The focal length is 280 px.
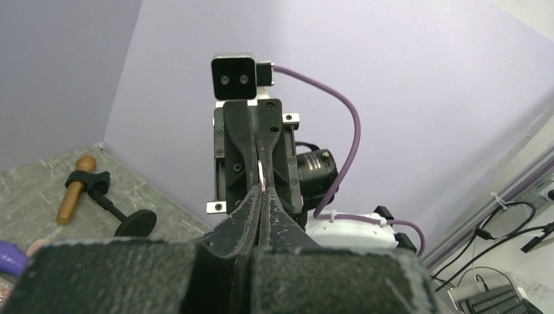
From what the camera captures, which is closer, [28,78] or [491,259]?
[28,78]

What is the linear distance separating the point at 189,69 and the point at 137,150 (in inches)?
13.31

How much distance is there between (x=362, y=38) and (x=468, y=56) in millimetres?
233

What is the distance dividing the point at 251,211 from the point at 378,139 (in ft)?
2.208

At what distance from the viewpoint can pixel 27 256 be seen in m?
0.540

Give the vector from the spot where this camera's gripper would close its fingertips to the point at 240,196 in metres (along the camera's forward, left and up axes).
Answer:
(0.070, 0.022, -0.012)

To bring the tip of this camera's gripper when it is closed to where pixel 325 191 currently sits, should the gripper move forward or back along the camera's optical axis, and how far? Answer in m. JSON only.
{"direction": "forward", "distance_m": 0.179}

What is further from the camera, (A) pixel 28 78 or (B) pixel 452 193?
(B) pixel 452 193

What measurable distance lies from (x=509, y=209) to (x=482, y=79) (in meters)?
0.292

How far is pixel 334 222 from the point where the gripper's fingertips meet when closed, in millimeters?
267

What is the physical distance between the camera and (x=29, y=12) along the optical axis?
1.778ft

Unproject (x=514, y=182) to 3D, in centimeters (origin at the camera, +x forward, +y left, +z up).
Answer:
(61.3, -52.4, -5.3)

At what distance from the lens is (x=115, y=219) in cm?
73.5

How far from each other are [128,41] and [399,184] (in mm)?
848

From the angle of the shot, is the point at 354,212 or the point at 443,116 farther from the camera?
the point at 354,212

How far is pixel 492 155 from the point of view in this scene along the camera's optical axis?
0.670 m

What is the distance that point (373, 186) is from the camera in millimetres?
759

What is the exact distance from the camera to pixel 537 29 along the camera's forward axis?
58.3 centimetres

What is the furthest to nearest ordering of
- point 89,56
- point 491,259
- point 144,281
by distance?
point 491,259, point 89,56, point 144,281

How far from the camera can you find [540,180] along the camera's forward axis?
59.0 cm

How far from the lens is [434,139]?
0.687m

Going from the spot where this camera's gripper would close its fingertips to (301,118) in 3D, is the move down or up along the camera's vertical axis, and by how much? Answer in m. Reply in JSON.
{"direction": "up", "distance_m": 0.122}

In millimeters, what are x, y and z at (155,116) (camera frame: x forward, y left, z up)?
(856, 367, 128)

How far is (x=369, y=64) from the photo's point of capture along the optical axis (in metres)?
0.668

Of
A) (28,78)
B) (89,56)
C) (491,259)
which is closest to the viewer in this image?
(28,78)

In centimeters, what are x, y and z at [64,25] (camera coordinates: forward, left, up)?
(61.0, 46.4, 29.1)

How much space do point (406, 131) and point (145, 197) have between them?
0.753 m
